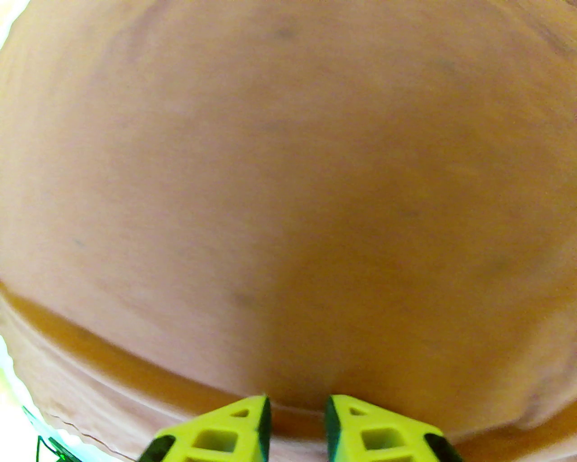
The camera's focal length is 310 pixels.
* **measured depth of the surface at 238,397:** 103 mm
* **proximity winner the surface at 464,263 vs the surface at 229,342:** The surface at 464,263
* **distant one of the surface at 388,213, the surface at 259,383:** The surface at 259,383
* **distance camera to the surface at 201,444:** 64 mm
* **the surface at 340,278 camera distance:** 83 mm
